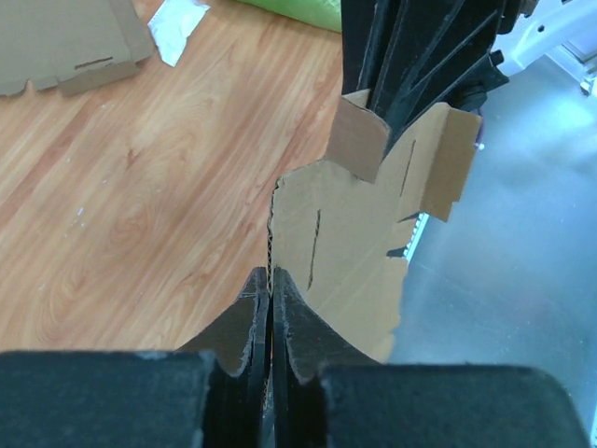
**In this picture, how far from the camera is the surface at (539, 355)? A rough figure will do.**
54 cm, roughly.

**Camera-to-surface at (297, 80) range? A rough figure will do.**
Depth: 50 cm.

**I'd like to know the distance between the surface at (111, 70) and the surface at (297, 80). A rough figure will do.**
The distance is about 22 cm.

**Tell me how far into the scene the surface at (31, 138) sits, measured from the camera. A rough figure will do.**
It's about 38 cm away.

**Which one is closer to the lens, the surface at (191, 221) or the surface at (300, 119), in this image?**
The surface at (191, 221) sits closer.

